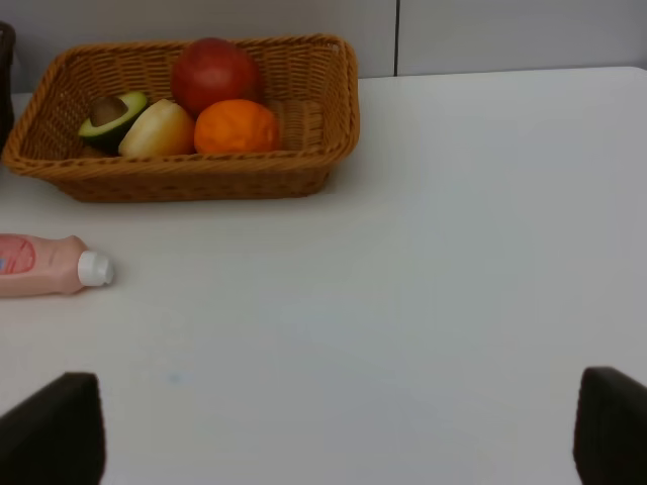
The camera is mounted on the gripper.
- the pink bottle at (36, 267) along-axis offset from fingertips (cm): 33.0
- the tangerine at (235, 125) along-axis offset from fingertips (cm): 39.1
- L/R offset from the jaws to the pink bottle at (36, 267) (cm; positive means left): 22.1
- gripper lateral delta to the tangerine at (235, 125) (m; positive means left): 0.073
